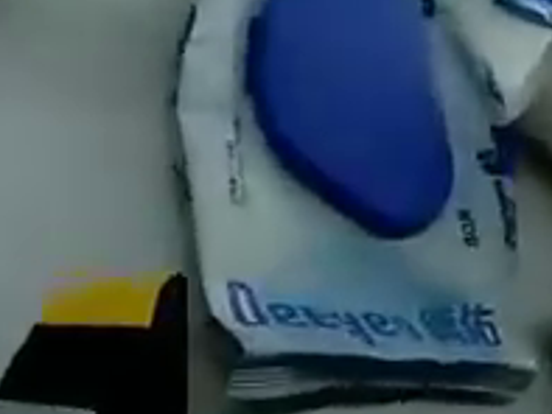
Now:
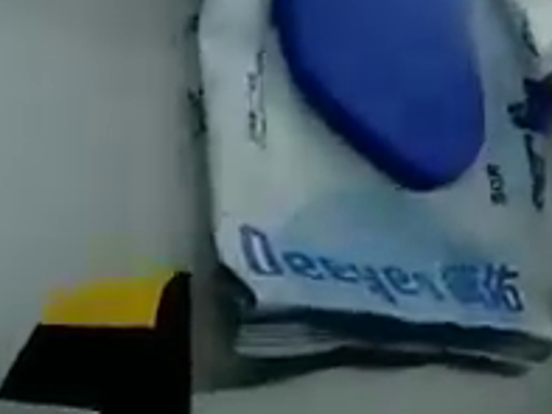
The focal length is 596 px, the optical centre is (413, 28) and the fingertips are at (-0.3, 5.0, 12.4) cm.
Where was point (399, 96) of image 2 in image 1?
[369, 152]
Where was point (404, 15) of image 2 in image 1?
[371, 74]
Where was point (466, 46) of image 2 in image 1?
[432, 98]
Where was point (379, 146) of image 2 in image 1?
[353, 200]
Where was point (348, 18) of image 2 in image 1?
[318, 82]
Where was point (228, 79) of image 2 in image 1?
[208, 149]
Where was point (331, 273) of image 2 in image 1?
[313, 320]
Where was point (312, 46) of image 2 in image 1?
[285, 111]
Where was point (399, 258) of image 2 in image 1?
[377, 303]
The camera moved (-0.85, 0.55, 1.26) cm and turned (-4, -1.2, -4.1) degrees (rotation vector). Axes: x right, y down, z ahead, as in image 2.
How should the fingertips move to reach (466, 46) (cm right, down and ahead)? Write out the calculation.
Same point in image 1: (432, 98)
Lens distortion: small
With the camera's turn undone = (432, 98) rotated by (4, 1.2, 4.1) degrees = (441, 58)
Parallax in x = 441 − 466 = -25 px
Pixels from centre = 441 − 413 = 28 px
Depth = (focal length × move right − pixels from centre × move ahead) / parallax = (596 × (-0.85) − 28 × 1.26) / (-25) = (-506.6 − 35.28) / (-25) = -541.88 / (-25) = 21.7 cm
Right of the camera = (x − centre x) × depth / focal length = (466 − 413) × 21.7 / 596 = 1.9 cm
Down from the camera = (y − centre y) × depth / focal length = (46 − 28) × 21.7 / 596 = 0.7 cm
Offset = (right, down, depth) − fingertips = (1.9, 0.7, 21.7) − (-0.3, 5.0, 12.4) = (2.2, -4.3, 9.3) cm
Between the fingers? no
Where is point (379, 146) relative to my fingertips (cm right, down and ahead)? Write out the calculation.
Same point in image 1: (353, 200)
Lens distortion: too large to triangulate
Depth ≈ 16.6 cm
Right of the camera = (x − centre x) × depth / focal length = (379 − 413) × 16.6 / 596 = -0.9 cm
Down from the camera = (y − centre y) × depth / focal length = (146 − 28) × 16.6 / 596 = 3.3 cm
Offset = (right, down, depth) − fingertips = (-0.9, 3.3, 16.6) − (-0.3, 5.0, 12.4) = (-0.6, -1.7, 4.2) cm
Between the fingers? no
